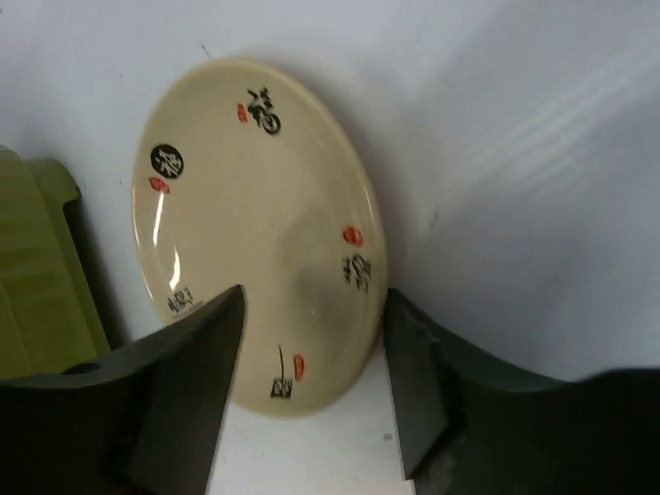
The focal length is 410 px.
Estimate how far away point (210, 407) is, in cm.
10.8
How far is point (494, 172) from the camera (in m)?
0.116
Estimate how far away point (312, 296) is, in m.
0.159
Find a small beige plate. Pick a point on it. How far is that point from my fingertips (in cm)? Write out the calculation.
Where the fingertips would meet: at (313, 298), depth ≈ 14.9 cm
Small beige plate: at (259, 228), depth ≈ 16.9 cm
Ahead = object depth - fingertip depth = 16.9 - 14.9 = 2.0 cm
Right of the fingertips ≈ -2.3 cm
Down from the fingertips ≈ -2.7 cm
Total distance = √(ahead² + right² + down²) = √(2.0² + (-2.3)² + (-2.7)²) = 4.1 cm
